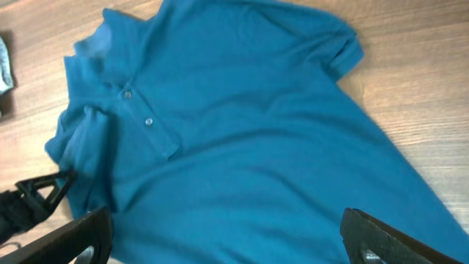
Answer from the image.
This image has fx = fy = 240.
If the end effector travels 400mm straight along where it's pointed, does it stop short of the blue cloth at (218,143)?
(A) No
(B) Yes
(A) No

To get my fingers lined up with the blue cloth at (218,143), which way and how far do I move sideways?
(A) right by 22mm
(B) left by 22mm
(B) left by 22mm

